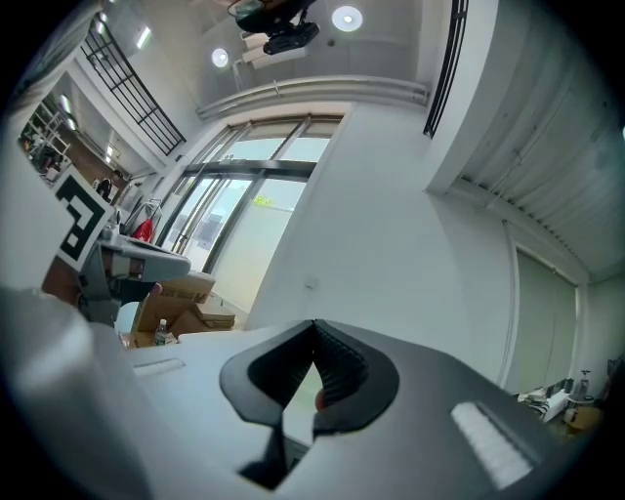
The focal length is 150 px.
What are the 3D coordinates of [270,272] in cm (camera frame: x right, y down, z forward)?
(-33.6, 20.2, 113.0)

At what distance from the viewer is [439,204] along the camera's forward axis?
43.58 inches

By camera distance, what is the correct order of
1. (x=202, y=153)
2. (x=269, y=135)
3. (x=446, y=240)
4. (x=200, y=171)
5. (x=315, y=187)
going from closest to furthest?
(x=446, y=240)
(x=315, y=187)
(x=200, y=171)
(x=269, y=135)
(x=202, y=153)

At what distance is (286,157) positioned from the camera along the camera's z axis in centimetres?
226.6

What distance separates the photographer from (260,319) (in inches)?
40.39

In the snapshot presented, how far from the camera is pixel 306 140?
7.949ft

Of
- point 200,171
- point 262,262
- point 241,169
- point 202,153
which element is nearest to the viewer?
point 262,262

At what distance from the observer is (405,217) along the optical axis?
1.126 m

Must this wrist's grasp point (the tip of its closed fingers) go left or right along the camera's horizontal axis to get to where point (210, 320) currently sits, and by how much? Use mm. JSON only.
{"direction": "left", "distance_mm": 674}

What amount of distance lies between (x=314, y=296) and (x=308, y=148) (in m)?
2.415

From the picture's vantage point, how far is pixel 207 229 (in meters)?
1.897

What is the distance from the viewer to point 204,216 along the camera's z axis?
79.84 inches

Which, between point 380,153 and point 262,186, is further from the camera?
point 262,186

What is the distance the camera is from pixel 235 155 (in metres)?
2.634

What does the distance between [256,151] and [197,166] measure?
1600mm

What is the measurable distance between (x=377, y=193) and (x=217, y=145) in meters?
4.326

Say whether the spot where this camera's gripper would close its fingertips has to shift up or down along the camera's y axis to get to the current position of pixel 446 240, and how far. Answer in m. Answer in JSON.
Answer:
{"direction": "up", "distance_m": 0.108}

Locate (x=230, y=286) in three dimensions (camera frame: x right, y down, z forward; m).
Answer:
(-0.952, 0.454, 1.546)

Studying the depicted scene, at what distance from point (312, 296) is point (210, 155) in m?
4.188

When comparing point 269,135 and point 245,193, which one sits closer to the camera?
point 245,193

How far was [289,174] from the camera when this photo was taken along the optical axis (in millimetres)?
1945

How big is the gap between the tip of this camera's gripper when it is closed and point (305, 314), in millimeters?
989

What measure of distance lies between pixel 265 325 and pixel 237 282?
0.756 metres

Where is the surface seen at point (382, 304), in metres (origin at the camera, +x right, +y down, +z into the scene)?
(0.474, 0.393, 0.929)

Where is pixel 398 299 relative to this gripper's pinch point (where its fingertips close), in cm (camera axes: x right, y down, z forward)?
(60.2, 31.0, 81.1)

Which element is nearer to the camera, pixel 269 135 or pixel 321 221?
pixel 321 221

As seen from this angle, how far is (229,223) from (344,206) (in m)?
1.514
